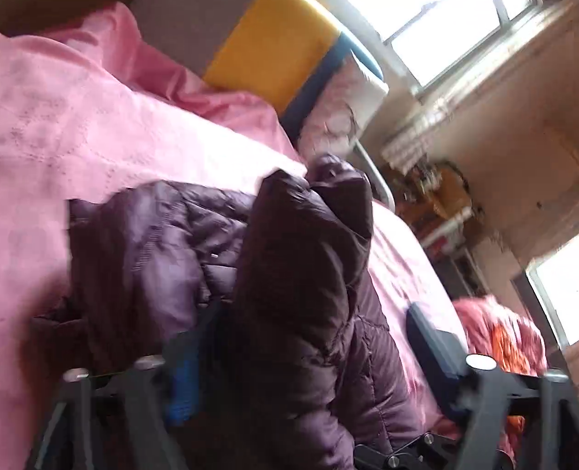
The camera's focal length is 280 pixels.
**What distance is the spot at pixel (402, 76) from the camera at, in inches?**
58.9 in

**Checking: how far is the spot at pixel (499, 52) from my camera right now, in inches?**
47.6 in

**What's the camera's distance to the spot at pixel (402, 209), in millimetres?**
2025 mm

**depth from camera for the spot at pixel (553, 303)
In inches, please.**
73.1 in

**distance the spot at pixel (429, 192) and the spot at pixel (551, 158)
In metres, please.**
1.770 m

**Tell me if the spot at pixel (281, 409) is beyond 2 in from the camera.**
yes

